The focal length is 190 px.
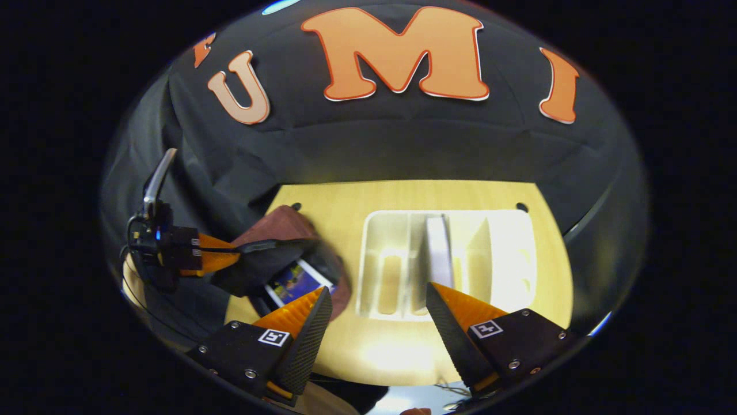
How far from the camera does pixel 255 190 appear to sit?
0.703m

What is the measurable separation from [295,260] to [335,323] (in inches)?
9.17

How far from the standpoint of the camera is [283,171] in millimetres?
639

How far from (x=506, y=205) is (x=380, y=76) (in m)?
0.598

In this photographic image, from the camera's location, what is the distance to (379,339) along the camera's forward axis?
1.203 feet

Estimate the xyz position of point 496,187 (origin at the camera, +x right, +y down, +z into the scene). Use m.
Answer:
(0.483, -0.106, 0.580)

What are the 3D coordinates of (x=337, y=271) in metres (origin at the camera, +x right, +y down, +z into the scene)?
(-0.078, 0.165, 0.429)

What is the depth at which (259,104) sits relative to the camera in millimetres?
359

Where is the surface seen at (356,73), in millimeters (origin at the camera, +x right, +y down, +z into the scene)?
(-27, -326, 278)

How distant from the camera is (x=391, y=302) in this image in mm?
422

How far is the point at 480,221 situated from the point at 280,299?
527 mm

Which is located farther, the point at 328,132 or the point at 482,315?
the point at 328,132

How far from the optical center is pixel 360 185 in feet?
2.364

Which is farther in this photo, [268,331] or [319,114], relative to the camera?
[319,114]

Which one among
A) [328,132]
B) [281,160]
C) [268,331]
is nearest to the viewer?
[268,331]

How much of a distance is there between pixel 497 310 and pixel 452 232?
1.083ft

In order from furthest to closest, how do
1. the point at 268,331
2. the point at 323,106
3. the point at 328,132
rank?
the point at 328,132, the point at 323,106, the point at 268,331

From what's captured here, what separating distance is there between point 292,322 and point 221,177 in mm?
817

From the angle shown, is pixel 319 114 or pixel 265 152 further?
pixel 265 152

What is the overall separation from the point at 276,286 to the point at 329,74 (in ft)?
1.997

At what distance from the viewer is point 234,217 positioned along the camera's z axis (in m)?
0.780

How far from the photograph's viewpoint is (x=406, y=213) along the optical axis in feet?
1.190

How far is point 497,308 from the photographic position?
8.1 cm
